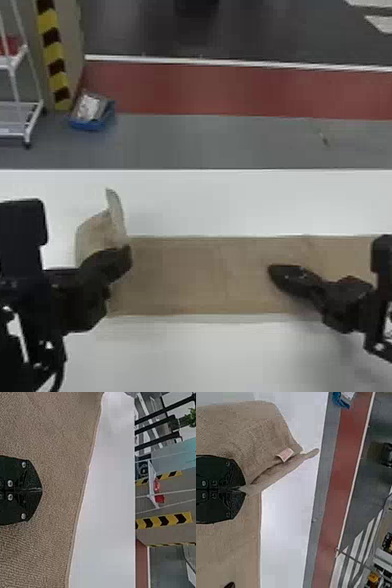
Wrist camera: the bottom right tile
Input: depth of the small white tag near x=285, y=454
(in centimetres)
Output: 39.1 cm
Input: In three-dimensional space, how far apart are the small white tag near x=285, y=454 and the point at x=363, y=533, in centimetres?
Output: 519.8 cm
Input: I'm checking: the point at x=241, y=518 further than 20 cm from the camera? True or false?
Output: true
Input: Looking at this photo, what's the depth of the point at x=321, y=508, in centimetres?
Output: 248.2 cm
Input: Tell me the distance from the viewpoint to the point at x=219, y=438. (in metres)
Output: 0.292 m
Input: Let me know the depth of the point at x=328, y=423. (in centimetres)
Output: 192.6 cm
